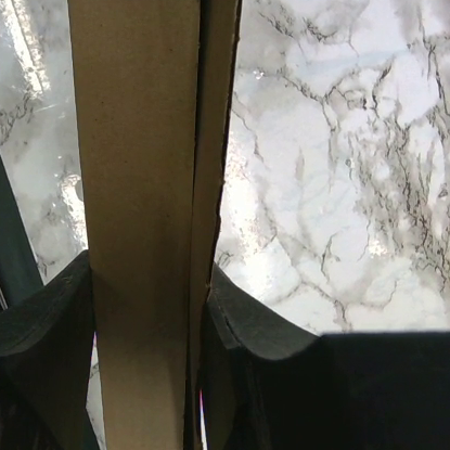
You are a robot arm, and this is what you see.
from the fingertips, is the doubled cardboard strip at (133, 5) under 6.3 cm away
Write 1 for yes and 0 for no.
0

